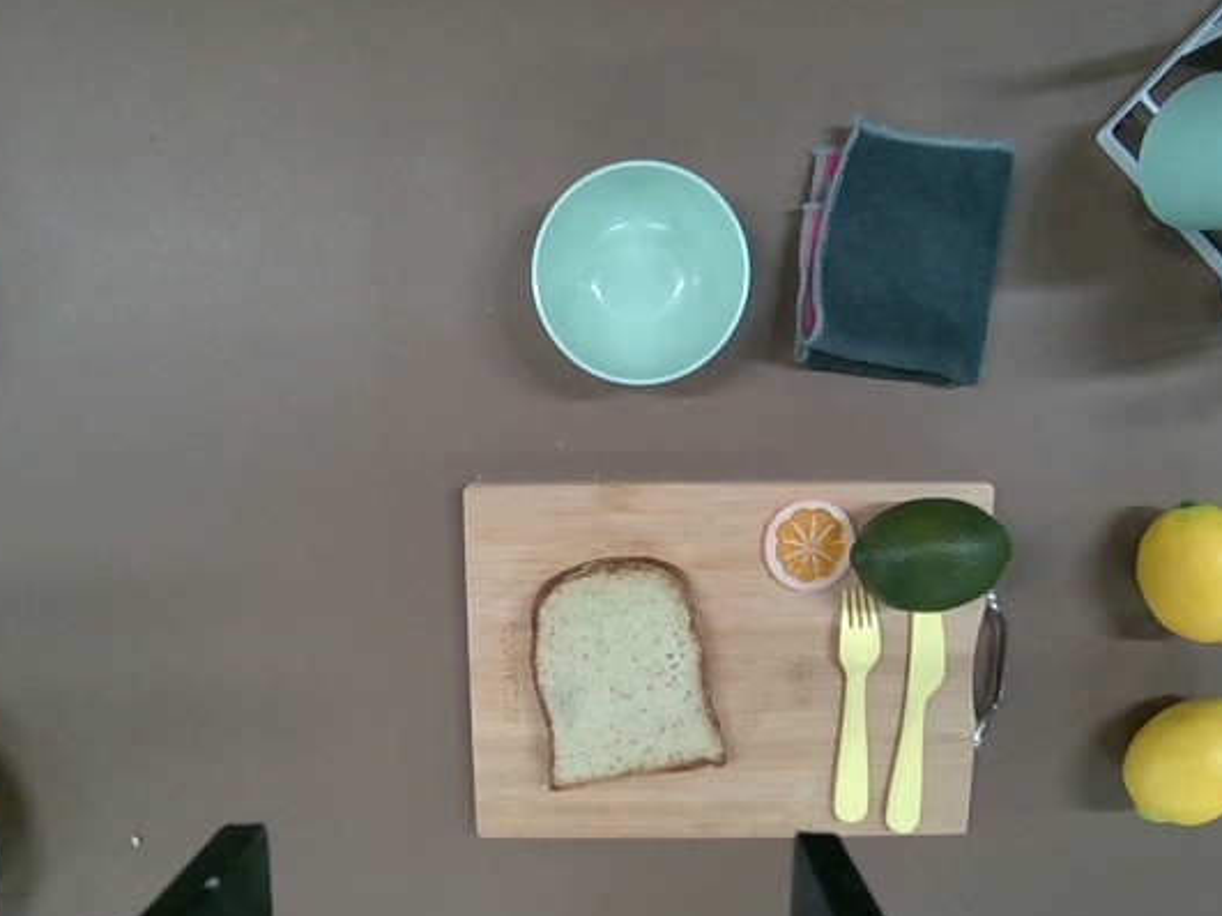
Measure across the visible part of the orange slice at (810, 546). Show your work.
Actual span: about 5.6 cm
Edges: (810, 500), (810, 590)
Apparent span = 590 - 500 = 90 px
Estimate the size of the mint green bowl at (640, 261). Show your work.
Actual span: about 12.1 cm
Edges: (640, 162), (640, 383)
Apparent span = 383 - 162 = 221 px
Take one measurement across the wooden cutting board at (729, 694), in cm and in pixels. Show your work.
Actual span: about 23.6 cm
Edges: (729, 484), (729, 836)
Apparent span = 836 - 484 = 352 px
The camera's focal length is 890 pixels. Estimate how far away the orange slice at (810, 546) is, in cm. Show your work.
Depth = focal length * actual span / apparent span = 890 * 5.6 / 90 = 55.4 cm
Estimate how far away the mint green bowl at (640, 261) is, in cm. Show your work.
Depth = focal length * actual span / apparent span = 890 * 12.1 / 221 = 48.7 cm
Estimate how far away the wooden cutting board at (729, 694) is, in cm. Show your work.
Depth = focal length * actual span / apparent span = 890 * 23.6 / 352 = 59.7 cm
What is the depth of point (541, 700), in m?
0.562
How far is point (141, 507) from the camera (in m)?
0.570
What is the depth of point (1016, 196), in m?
0.530
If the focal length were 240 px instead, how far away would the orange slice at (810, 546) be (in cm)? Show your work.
Depth = focal length * actual span / apparent span = 240 * 5.6 / 90 = 14.9 cm
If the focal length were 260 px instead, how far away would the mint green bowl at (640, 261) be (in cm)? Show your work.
Depth = focal length * actual span / apparent span = 260 * 12.1 / 221 = 14.2 cm
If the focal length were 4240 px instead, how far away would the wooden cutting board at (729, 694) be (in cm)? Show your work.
Depth = focal length * actual span / apparent span = 4240 * 23.6 / 352 = 284.3 cm
